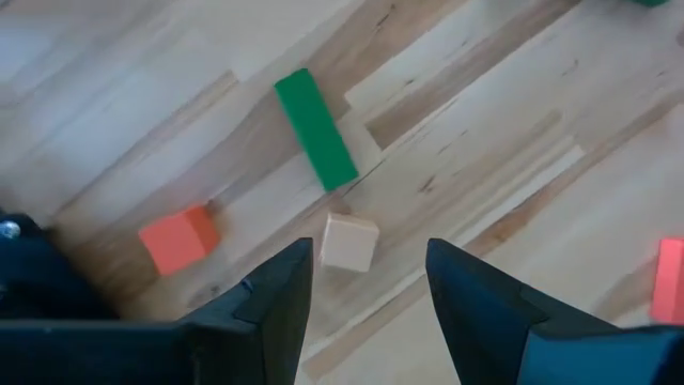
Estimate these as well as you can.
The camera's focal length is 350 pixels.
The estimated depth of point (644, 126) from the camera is 24.0 centimeters.
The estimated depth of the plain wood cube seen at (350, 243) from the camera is 22.0 centimeters.
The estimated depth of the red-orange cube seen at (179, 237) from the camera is 20.0 centimeters.
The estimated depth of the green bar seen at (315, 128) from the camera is 21.3 centimeters.
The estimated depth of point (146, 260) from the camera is 22.8 centimeters.
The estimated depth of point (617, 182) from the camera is 24.4 centimeters.
